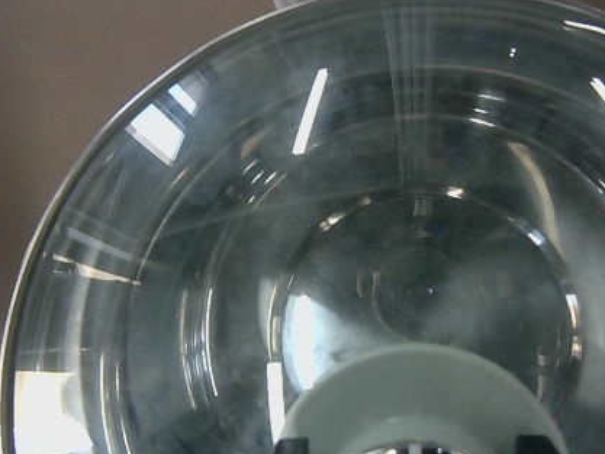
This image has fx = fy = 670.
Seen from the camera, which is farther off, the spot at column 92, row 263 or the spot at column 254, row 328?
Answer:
The spot at column 254, row 328.
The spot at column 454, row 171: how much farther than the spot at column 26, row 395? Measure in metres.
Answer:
Roughly 0.057 metres.
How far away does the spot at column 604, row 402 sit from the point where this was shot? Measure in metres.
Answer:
Roughly 0.261 metres.
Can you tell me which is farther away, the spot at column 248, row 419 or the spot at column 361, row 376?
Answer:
The spot at column 248, row 419.
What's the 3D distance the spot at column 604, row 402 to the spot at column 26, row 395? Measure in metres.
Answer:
Roughly 0.211 metres.
